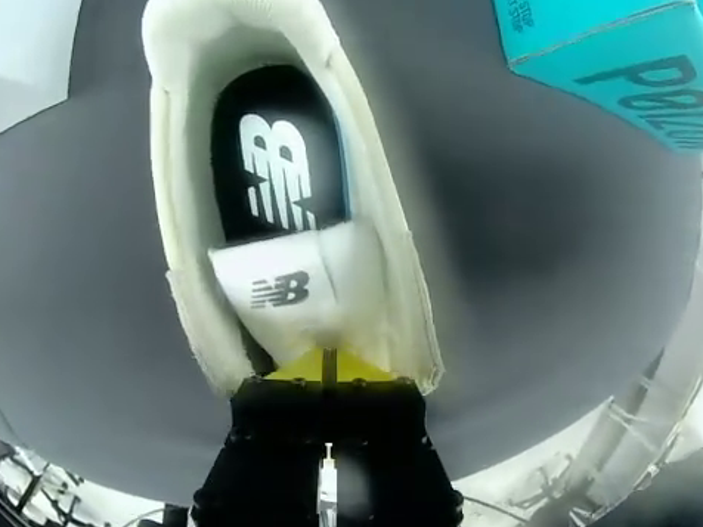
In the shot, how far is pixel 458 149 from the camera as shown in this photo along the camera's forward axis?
0.180 m

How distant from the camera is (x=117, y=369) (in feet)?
0.577

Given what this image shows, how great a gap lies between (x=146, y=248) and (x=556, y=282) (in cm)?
30.7

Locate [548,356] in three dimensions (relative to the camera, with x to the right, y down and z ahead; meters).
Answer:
(0.191, 0.094, 0.250)

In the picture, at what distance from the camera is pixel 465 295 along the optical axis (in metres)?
0.208

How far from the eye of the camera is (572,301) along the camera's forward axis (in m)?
0.238

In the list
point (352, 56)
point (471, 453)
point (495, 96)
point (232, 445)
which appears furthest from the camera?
point (471, 453)

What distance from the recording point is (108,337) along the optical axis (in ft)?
0.553

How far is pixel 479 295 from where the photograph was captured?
0.211m

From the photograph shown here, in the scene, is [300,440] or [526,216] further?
[526,216]

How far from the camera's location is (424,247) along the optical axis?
0.192 metres

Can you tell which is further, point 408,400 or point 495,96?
point 495,96

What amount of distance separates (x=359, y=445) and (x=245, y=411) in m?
0.032

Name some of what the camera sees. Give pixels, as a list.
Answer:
- tongue (278, 294)
- dark insole (273, 164)

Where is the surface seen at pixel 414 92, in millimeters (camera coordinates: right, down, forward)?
(39, -102, 165)

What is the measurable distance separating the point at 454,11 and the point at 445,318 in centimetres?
21.6

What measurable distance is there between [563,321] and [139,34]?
40.4 centimetres

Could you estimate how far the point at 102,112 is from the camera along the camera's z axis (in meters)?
0.130
